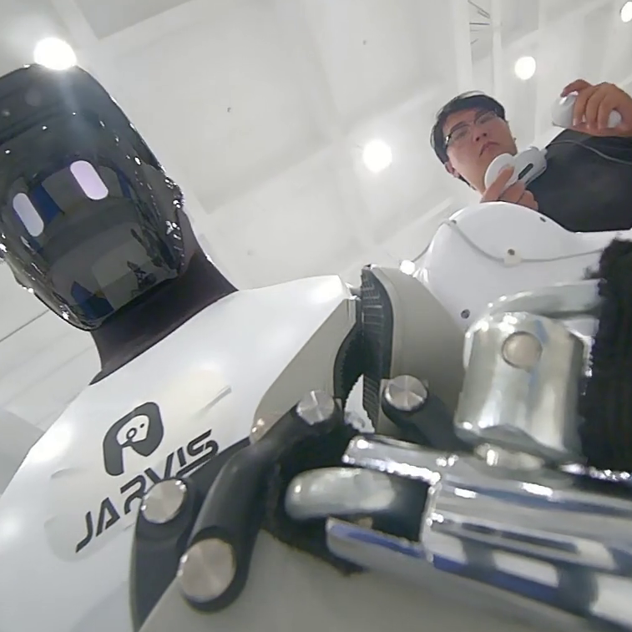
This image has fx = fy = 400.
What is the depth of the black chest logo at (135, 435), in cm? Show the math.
Actual size ≈ 3.2 cm
Edges: (102, 458), (161, 418)
Size in pixels = √((161 − 102)² + (458 − 418)²) = 71 px
Depth = focal length × actual size / size in pixels = 400 × 3.2 / 71 = 18.0 cm
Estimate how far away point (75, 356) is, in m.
3.341
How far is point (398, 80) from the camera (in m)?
3.516
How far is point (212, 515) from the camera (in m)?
0.062
